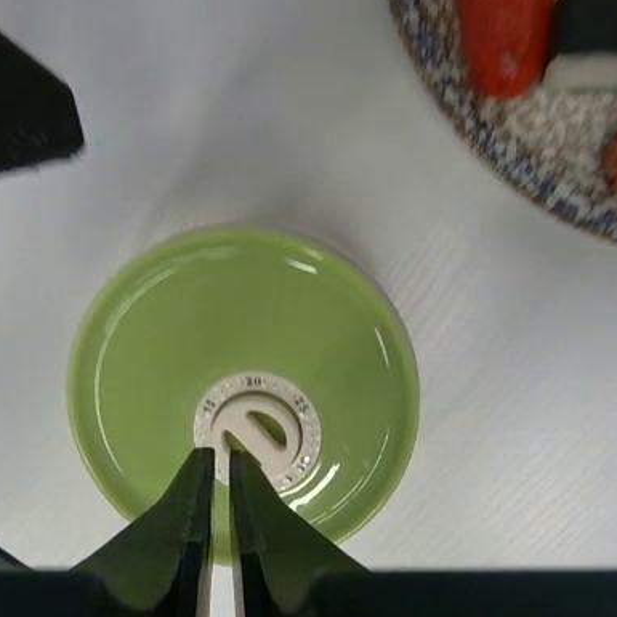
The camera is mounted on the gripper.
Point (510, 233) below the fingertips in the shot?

no

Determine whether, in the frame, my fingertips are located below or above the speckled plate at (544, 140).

below

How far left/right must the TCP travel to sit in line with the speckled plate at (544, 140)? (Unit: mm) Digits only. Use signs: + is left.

-113

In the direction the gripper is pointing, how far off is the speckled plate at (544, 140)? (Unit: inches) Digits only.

4.8

